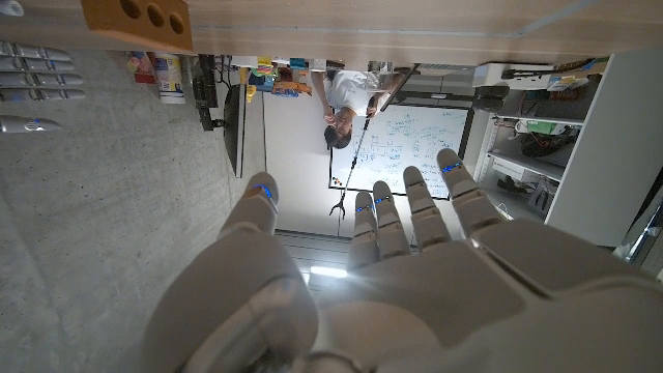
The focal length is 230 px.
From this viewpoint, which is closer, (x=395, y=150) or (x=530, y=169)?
(x=530, y=169)

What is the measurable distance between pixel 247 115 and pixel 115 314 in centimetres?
160.0

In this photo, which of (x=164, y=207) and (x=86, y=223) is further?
(x=164, y=207)

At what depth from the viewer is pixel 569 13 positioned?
0.895 feet

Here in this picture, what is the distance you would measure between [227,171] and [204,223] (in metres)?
0.434

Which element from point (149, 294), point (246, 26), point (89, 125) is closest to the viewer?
point (246, 26)

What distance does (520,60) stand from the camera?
1.659 feet

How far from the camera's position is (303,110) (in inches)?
89.56

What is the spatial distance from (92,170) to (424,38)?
4.066 ft

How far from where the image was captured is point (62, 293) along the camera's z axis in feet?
2.769

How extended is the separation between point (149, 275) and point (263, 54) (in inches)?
48.41

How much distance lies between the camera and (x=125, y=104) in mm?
1025

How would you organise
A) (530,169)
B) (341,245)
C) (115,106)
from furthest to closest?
1. (341,245)
2. (530,169)
3. (115,106)

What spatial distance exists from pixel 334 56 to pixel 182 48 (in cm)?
36.9

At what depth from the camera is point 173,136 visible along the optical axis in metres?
1.304

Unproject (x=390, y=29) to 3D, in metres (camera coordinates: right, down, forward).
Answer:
(0.091, -0.246, 0.365)

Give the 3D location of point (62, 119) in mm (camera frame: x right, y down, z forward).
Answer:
(-949, -253, 808)

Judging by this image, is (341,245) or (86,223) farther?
(341,245)

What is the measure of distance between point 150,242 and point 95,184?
384 mm

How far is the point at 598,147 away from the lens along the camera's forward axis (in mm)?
1212

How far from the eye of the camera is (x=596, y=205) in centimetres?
130.3

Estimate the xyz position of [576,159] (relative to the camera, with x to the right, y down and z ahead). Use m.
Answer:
(1.323, -0.194, 1.246)

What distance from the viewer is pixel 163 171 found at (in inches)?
49.29
